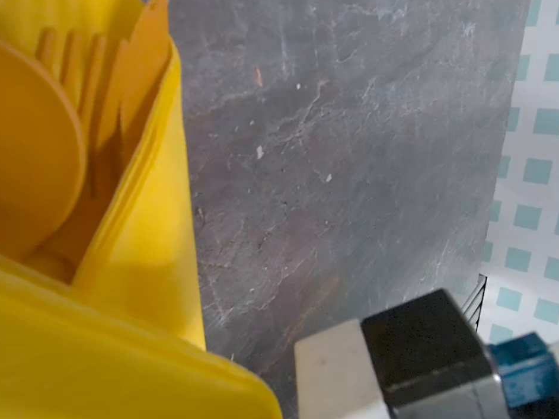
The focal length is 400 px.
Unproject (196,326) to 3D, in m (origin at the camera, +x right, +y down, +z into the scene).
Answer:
(-0.028, 0.037, 0.130)

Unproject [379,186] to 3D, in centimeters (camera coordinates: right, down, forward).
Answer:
(6.0, -1.2, 24.1)

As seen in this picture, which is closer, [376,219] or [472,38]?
[376,219]

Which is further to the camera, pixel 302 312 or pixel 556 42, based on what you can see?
pixel 556 42

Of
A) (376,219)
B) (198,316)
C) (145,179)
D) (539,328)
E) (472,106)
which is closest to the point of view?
(145,179)

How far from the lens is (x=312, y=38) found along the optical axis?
16.6 cm

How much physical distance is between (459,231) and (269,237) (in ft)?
1.05

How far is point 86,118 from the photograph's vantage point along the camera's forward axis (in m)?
0.09

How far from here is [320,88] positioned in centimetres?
17.6

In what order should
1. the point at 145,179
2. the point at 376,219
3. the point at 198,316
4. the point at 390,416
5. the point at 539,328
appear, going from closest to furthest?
1. the point at 390,416
2. the point at 145,179
3. the point at 198,316
4. the point at 376,219
5. the point at 539,328

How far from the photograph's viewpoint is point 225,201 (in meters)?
0.14

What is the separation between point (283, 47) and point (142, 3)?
6.1 cm

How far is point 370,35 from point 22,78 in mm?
167

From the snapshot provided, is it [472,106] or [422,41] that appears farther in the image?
[472,106]

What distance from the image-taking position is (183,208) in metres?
0.12

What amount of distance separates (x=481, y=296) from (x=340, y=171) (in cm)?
50.1

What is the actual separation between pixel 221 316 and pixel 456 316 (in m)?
0.09

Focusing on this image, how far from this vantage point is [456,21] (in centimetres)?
29.2

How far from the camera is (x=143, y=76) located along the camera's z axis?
4.02 inches

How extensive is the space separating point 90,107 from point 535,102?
1.910ft

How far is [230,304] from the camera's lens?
15.3 cm

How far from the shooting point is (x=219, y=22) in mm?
128

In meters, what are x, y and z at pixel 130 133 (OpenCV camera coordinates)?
(-0.037, -0.017, 0.100)
